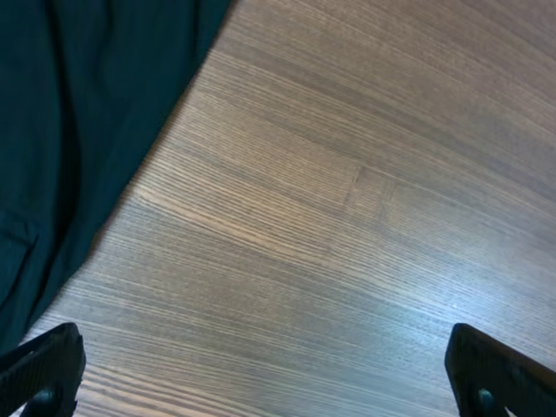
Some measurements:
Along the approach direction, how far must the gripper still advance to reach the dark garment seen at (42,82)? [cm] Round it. About 19 cm
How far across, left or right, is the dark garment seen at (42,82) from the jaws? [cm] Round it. Left 15 cm
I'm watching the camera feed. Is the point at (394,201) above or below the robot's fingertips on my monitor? Above
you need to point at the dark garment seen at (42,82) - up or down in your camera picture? Up
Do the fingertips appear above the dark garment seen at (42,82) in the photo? No
